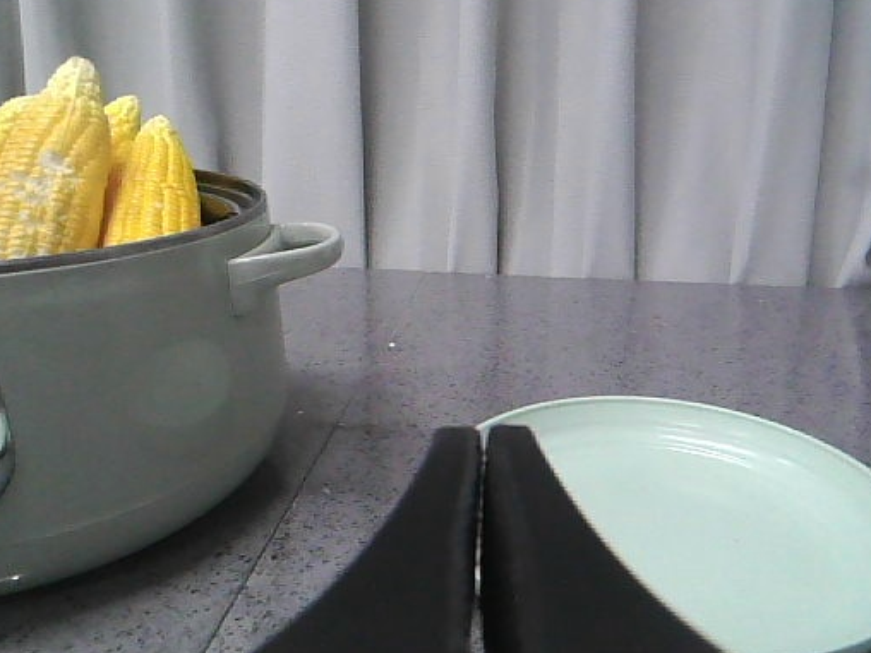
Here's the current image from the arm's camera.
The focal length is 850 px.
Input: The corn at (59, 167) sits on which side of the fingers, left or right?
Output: Left.
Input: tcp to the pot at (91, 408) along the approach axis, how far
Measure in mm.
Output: 166 millimeters.
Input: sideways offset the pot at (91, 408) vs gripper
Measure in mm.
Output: Left 136 millimeters.
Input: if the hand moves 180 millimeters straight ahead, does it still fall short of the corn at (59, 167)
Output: Yes.
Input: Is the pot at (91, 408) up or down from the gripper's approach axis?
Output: Down.
